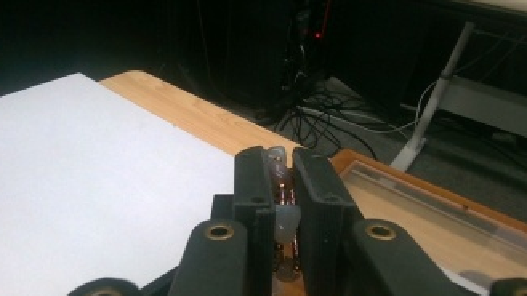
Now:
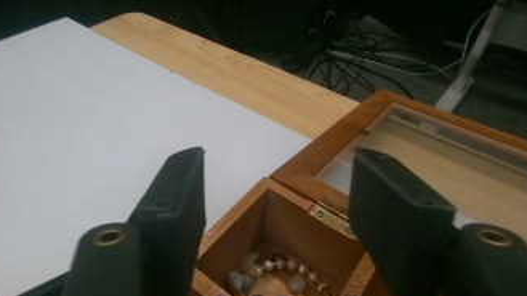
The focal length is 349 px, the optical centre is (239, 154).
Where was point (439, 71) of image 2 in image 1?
[397, 130]
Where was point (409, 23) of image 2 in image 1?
[370, 87]
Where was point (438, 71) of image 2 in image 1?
[395, 130]
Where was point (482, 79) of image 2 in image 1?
[434, 139]
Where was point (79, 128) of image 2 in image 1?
[98, 170]
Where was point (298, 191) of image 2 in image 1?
hidden
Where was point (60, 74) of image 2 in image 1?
[77, 122]
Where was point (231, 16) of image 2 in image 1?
[211, 71]
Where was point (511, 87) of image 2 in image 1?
[458, 147]
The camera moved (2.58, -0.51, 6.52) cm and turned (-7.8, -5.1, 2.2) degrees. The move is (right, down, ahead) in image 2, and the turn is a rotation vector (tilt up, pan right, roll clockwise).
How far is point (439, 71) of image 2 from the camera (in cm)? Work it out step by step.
In image 1: (397, 130)
Lens distortion: small
With the camera's turn undone = (397, 130) rotated by (7.8, 5.1, -2.2) degrees = (438, 72)
Disparity in x = 438 - 439 = -1 px, too small to triangulate
Depth by eye ≈ 159.9 cm
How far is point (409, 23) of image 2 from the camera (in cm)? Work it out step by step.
In image 1: (370, 87)
Lens distortion: small
With the camera's turn undone = (370, 87) rotated by (7.8, 5.1, -2.2) degrees = (409, 26)
Disparity in y = 26 - 23 = 3 px, too small to triangulate
Depth by eye ≈ 157.8 cm
